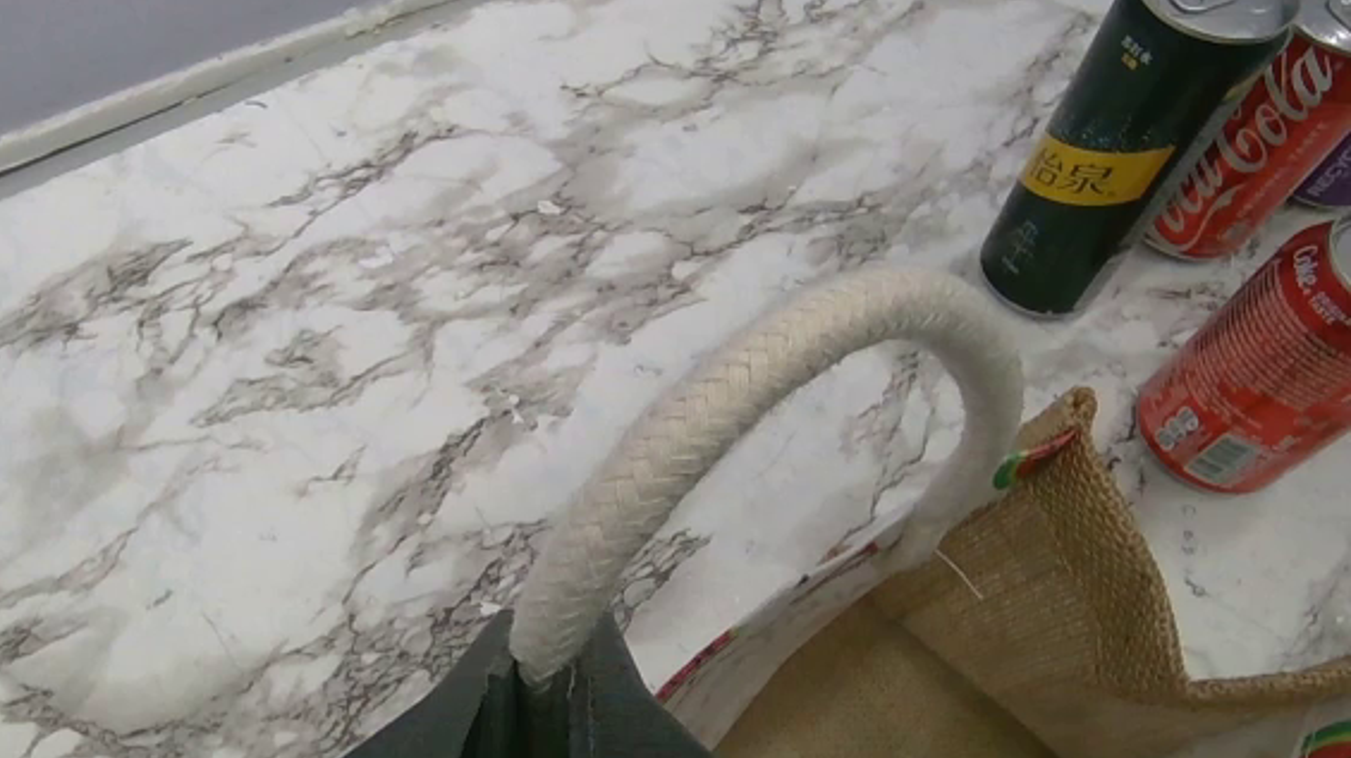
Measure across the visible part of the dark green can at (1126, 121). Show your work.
Physical size: about 5.2 cm
Endpoints: (1074, 82), (1187, 166)
Size in the image = sqrt((1187 - 1074)^2 + (166 - 82)^2) = 141 px
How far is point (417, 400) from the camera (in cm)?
40.4
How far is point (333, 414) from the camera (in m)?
0.399
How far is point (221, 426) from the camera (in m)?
0.395
